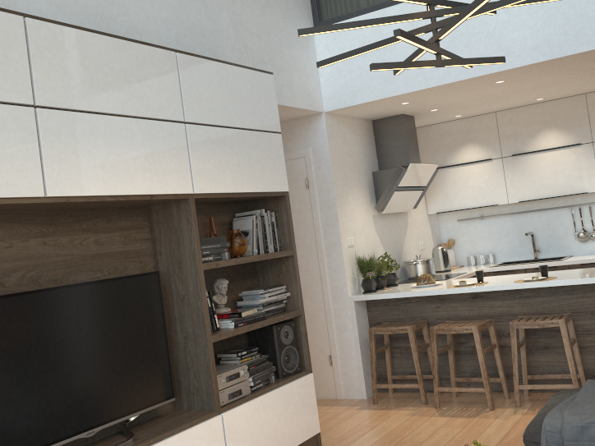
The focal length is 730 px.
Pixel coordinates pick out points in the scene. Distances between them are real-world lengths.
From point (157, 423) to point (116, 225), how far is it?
1.05 m

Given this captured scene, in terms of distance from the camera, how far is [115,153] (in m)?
3.43

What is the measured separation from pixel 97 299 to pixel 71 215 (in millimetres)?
445

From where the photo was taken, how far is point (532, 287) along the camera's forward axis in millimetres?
5308

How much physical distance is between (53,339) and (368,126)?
4251mm

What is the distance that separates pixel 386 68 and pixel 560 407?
1831 mm

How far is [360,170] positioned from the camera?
258 inches

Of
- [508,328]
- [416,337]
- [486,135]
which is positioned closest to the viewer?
[508,328]

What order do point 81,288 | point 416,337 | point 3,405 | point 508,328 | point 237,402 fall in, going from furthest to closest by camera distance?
point 416,337 > point 508,328 > point 237,402 > point 81,288 > point 3,405

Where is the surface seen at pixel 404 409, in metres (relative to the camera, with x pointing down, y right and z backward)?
(1.41, 0.81, -5.53)

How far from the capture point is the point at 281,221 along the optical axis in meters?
4.80

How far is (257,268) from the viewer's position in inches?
193

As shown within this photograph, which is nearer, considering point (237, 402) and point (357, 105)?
point (237, 402)

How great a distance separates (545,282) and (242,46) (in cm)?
273

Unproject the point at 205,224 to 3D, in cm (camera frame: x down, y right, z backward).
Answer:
(1, -57, -451)

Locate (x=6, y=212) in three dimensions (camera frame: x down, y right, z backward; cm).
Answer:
(-5, -132, -326)

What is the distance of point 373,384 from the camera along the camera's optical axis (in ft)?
19.1

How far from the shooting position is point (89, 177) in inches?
129

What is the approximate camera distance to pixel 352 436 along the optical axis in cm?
498

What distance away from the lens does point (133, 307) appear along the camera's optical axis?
369 cm

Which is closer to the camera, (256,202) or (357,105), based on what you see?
(256,202)

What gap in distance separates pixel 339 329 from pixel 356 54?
3379 millimetres

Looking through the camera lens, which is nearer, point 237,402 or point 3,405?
point 3,405
